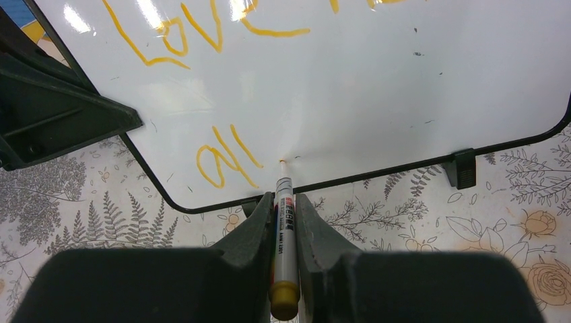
[request] Tell me the distance from the camera to the spot at [355, 191]. Roughly is fine.
[reply] Around 25 cm
[request] Between the spot at [278, 238] and the spot at [254, 16], what's closest to the camera?
[reply] The spot at [278, 238]
[request] Quick sanity check: the spot at [229, 99] more than 30 cm out from the camera? Yes or no?
[reply] No
[request] Need the farther of the spot at [166, 94] and the spot at [292, 169] from the camera.
[reply] The spot at [292, 169]
[request] Quick sanity check: the spot at [195, 147] more than 10 cm out from the camera? Yes or no?
[reply] Yes
